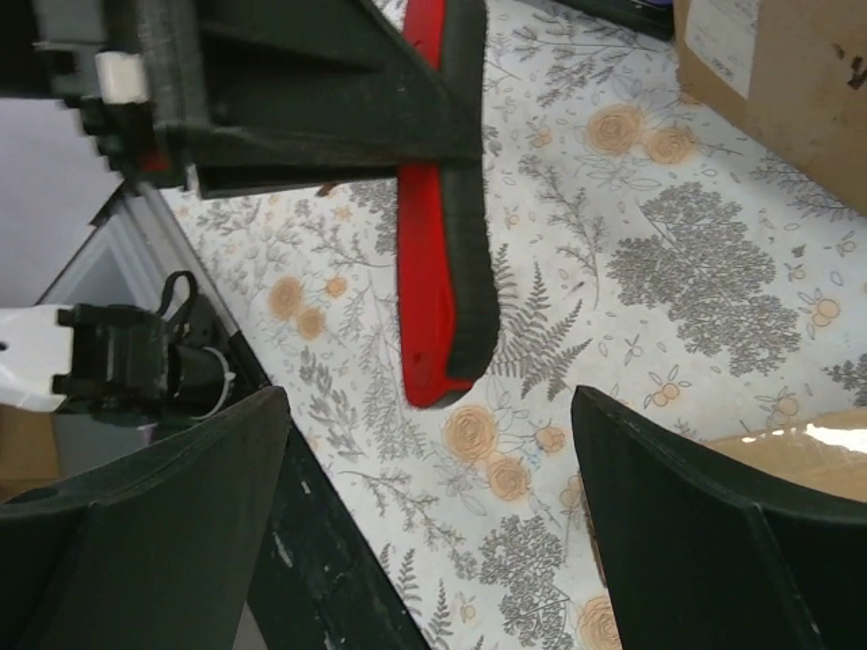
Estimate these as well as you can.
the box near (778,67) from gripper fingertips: 253 mm
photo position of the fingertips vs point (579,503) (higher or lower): higher
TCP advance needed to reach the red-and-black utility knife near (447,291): 25 mm
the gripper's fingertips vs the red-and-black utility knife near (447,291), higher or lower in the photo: lower
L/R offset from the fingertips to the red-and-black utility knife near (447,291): right: 5 mm
